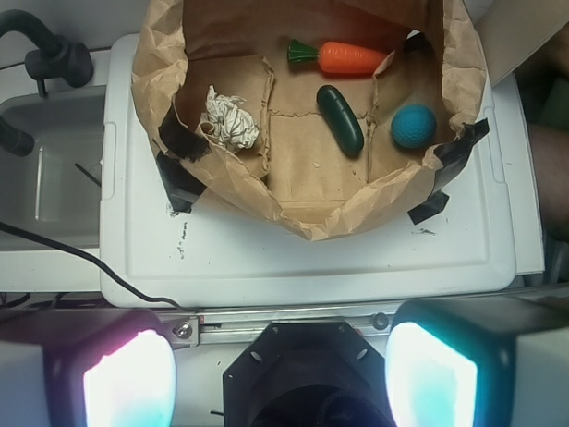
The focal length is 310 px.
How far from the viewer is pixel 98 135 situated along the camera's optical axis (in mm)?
377

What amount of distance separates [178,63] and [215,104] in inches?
2.59

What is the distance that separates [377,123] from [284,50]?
0.122 meters

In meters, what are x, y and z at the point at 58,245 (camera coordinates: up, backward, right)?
(-0.033, -0.294, -0.235)

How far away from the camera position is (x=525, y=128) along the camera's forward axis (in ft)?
1.035

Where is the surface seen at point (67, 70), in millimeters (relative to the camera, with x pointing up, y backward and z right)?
(155, -301, -232)

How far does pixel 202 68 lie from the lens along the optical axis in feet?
1.015

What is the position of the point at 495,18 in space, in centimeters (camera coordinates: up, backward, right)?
(20.5, -30.2, 22.2)

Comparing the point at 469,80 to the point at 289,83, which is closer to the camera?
the point at 469,80

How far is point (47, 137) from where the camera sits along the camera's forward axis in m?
0.374

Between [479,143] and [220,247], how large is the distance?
281 mm

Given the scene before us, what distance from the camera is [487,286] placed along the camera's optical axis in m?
0.291

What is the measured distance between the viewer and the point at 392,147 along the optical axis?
0.304 m

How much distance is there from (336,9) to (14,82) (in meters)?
0.389

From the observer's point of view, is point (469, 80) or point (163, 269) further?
point (163, 269)

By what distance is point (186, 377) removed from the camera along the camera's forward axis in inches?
11.11

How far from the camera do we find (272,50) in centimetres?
31.3

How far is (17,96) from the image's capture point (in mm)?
329

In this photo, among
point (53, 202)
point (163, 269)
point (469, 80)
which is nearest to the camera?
point (469, 80)

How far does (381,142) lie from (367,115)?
0.031 metres

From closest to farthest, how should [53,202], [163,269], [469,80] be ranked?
[469,80] < [163,269] < [53,202]

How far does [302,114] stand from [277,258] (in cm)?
14.7
